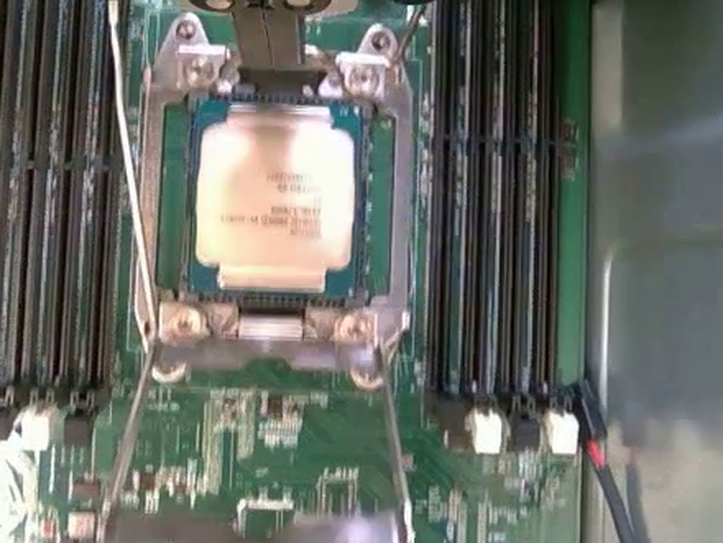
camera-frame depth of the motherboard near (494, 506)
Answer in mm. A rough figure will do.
About 193 mm.
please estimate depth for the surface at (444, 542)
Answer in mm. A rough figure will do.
About 191 mm.
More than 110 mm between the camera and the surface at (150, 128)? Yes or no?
Yes.
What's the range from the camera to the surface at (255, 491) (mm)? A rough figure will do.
About 185 mm.
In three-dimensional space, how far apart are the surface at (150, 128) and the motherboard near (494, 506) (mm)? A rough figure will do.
About 146 mm.
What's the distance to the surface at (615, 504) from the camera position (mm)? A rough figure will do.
About 176 mm.
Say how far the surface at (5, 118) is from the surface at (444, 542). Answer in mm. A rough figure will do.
About 173 mm.
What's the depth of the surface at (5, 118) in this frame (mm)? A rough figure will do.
About 172 mm.
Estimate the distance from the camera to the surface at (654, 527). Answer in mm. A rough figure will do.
About 163 mm.
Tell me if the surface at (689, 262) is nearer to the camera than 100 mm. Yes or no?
No.
